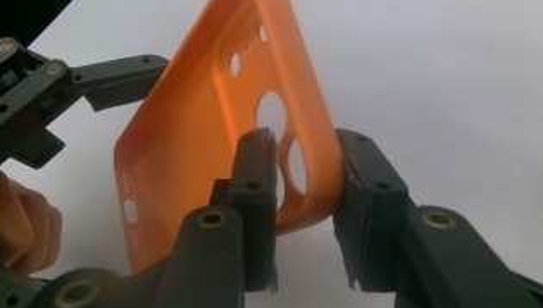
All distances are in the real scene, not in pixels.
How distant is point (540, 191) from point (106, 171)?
0.29 m

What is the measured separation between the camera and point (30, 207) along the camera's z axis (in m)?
0.18

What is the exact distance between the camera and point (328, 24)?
0.29 m

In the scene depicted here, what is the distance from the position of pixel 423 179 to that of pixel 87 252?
0.772 feet

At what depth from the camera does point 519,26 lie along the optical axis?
9.12 inches

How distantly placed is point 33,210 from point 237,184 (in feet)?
0.50

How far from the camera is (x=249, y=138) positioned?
100mm

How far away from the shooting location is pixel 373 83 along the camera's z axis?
9.91 inches

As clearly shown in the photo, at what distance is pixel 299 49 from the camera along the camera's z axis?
0.10 metres

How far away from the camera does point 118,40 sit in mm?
386

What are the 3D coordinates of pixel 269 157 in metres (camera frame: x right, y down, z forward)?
(0.000, 0.001, 0.090)

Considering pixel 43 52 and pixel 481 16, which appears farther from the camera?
pixel 43 52

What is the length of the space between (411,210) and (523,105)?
18.2 cm

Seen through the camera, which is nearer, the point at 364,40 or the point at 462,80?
the point at 462,80

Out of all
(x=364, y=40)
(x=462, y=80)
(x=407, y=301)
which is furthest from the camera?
(x=364, y=40)

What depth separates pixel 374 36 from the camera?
0.881 feet

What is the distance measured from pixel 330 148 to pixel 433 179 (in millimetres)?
145

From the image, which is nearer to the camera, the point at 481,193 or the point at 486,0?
the point at 481,193

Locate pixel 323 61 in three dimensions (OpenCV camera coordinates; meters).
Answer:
(0.038, -0.069, 0.276)

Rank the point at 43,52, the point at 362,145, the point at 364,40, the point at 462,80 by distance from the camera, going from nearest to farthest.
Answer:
the point at 362,145 < the point at 462,80 < the point at 364,40 < the point at 43,52

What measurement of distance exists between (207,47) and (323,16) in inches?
7.77

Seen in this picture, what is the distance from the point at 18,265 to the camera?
0.17 meters

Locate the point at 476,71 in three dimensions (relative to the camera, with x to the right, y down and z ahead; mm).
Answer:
(127, -51, 229)
